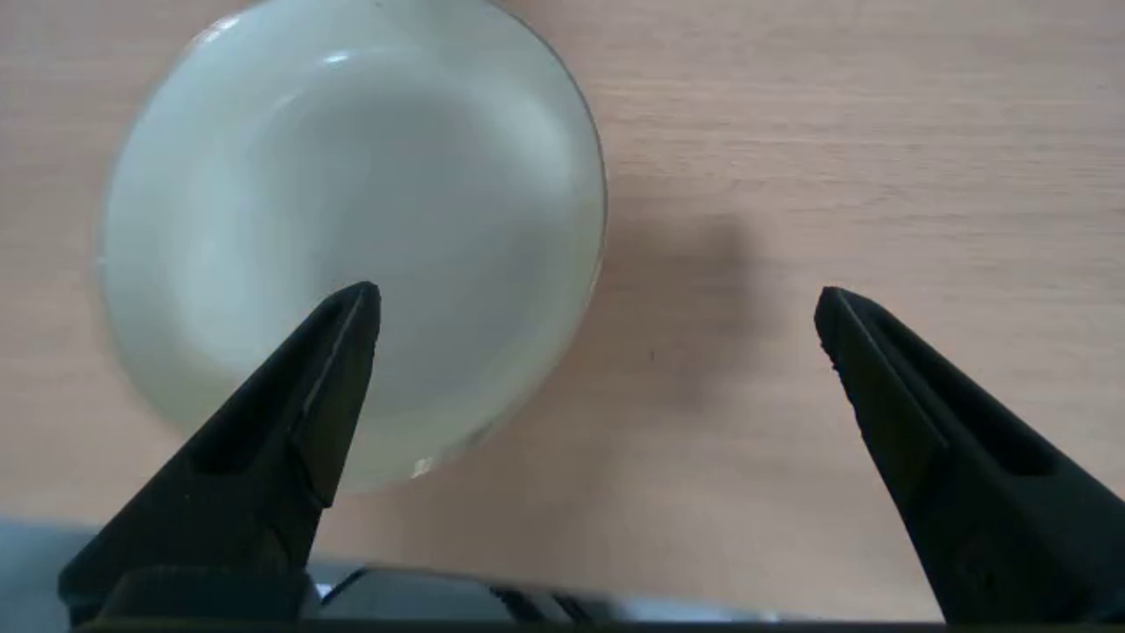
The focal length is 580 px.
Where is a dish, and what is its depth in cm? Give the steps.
Position in the image: (352, 229)
Edge pixels: (99, 246), (602, 246)
Span in the image = 602 - 99 = 503 px
Physical span ≈ 15.2 cm
Depth = focal length * physical span / span in the image = 580 * 15.2 / 503 = 17.5 cm
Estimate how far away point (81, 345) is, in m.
0.200
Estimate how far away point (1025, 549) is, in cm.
6.8
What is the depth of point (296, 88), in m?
0.195
